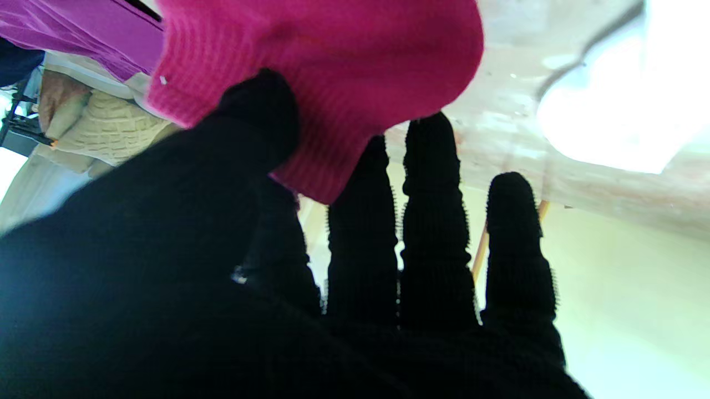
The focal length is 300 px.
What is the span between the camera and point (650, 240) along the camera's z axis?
349mm

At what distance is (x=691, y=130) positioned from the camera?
0.12m

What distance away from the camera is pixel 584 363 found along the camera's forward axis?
374 mm

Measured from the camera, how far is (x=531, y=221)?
0.12 metres

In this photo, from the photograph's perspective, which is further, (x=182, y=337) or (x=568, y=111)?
(x=568, y=111)

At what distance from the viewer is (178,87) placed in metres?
0.10

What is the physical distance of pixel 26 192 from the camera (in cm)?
72.7

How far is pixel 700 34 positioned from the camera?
8.2cm

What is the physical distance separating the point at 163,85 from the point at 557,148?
0.666ft

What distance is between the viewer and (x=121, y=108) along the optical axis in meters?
0.82

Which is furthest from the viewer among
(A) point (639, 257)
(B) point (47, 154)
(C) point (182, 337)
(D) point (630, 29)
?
(B) point (47, 154)

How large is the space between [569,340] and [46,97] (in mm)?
1185

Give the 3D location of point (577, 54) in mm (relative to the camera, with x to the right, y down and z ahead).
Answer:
(78, -50, 107)

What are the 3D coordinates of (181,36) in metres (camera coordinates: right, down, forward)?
(-0.059, -0.052, 0.099)

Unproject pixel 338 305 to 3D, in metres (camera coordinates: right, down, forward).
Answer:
(-0.007, 0.039, 0.107)

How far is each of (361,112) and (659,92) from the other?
11.0 cm

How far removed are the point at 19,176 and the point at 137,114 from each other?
301mm

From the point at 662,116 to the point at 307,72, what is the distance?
142mm

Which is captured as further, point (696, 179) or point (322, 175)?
point (696, 179)

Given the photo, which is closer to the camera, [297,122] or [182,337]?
[182,337]

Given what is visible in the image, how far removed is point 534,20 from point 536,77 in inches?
1.32

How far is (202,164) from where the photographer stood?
0.06m

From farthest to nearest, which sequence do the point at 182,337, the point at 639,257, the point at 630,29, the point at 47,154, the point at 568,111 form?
the point at 47,154, the point at 639,257, the point at 568,111, the point at 630,29, the point at 182,337
